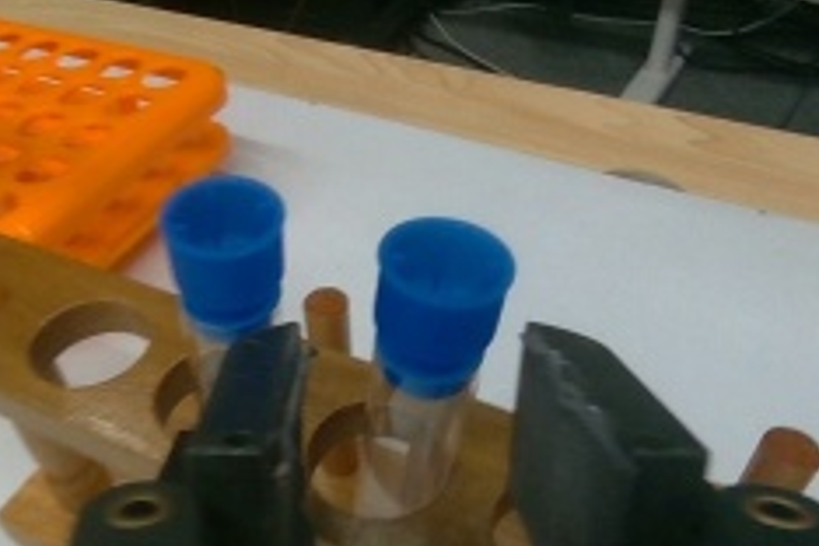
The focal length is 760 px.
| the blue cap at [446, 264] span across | 1.4 centimetres. |
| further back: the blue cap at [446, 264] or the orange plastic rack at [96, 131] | The orange plastic rack. |
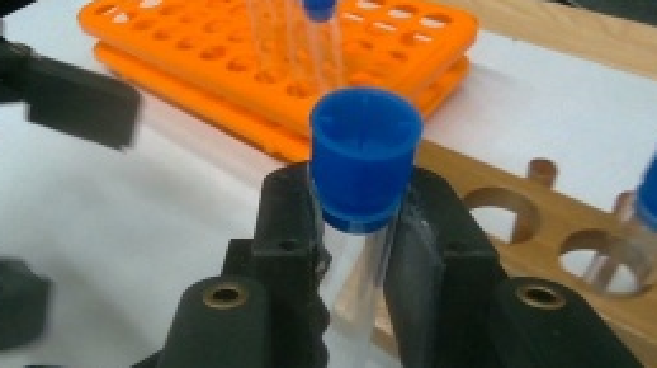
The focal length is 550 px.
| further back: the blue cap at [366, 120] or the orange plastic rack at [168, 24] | The orange plastic rack. |
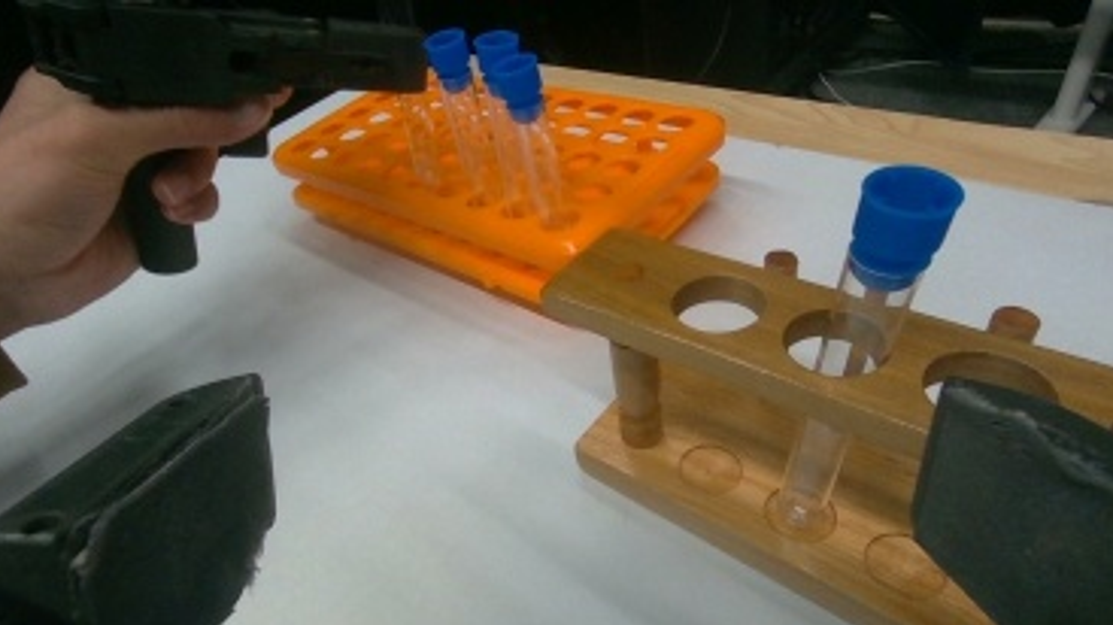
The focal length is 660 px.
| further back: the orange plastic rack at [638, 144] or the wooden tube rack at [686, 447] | The orange plastic rack. |
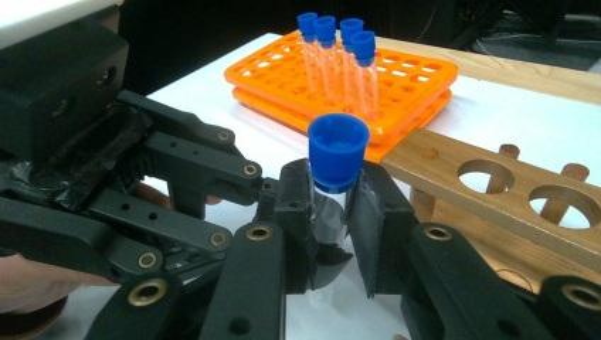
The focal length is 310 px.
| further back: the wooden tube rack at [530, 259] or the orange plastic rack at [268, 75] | The orange plastic rack. |
